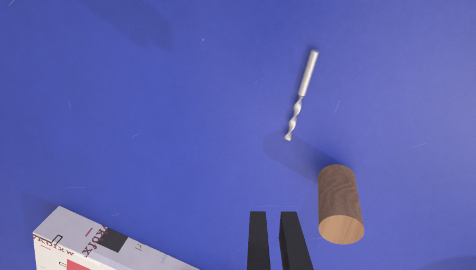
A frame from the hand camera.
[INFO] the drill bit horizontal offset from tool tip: 2 cm to the right.
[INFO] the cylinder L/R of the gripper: Right.
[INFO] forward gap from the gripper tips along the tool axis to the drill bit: 7 cm.
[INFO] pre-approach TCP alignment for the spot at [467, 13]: 8 cm to the right, 7 cm up.
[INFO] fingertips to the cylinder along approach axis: 4 cm.
